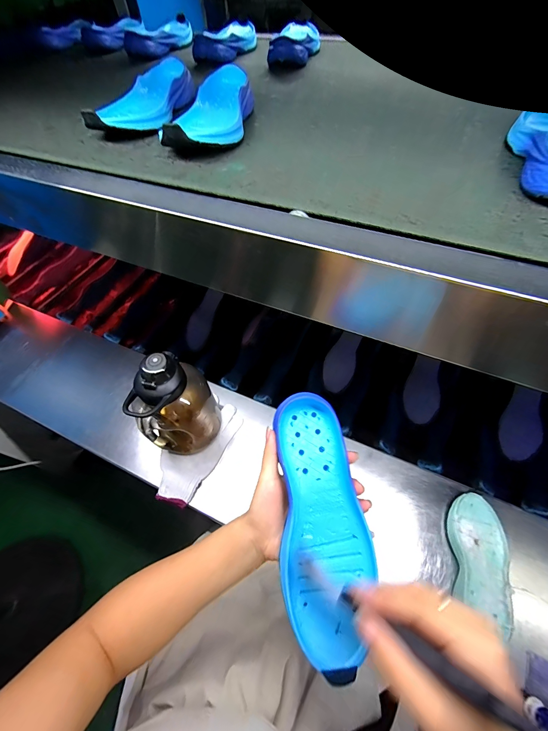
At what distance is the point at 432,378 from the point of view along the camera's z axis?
65.7 centimetres

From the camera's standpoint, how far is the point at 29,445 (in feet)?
3.10

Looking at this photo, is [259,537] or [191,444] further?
[191,444]

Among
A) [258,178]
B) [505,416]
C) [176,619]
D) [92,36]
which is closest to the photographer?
[176,619]

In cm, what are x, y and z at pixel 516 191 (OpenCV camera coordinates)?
(25.4, -18.2, 31.0)

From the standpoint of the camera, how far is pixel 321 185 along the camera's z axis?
33.6 cm

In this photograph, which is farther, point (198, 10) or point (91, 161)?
point (198, 10)

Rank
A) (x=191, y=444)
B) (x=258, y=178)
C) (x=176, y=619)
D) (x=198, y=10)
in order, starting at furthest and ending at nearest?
(x=198, y=10)
(x=191, y=444)
(x=258, y=178)
(x=176, y=619)

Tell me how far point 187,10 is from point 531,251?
4.477 ft

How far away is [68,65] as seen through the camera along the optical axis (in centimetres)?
83.6

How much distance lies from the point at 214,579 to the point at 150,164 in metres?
0.50

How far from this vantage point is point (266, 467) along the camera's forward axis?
31.0 cm

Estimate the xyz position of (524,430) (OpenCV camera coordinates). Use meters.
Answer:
(0.511, 0.131, 0.604)

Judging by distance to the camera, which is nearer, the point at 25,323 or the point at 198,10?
the point at 25,323

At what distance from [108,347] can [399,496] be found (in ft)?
2.50

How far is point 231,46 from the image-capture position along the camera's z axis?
635 mm

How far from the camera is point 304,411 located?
34.0cm

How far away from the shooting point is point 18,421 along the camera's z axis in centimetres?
88.2

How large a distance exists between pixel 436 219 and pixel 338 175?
0.13 meters

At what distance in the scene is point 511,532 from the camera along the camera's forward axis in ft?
1.63

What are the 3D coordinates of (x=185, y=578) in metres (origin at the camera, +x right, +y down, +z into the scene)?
(-0.090, 0.214, 0.299)

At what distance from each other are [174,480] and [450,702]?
18.75 inches

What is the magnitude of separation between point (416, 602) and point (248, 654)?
10.06 inches
